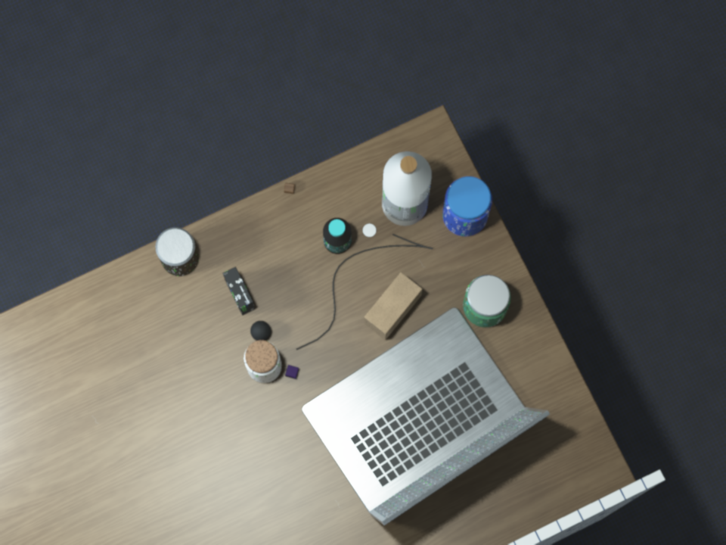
- Which has more distance from the camera: the surface at (370, 58) or the surface at (507, 306)?
= surface at (370, 58)
- How far off is the jar located at (466, 206) from whoever took this picture, in centimeters?
= 373
- Depth reading at the box located at (239, 291), in centimeters?
= 377
- Estimate how far the bottle located at (406, 188) lies from the laptop located at (418, 415) in the physical scene. Answer in centimeters.
= 46
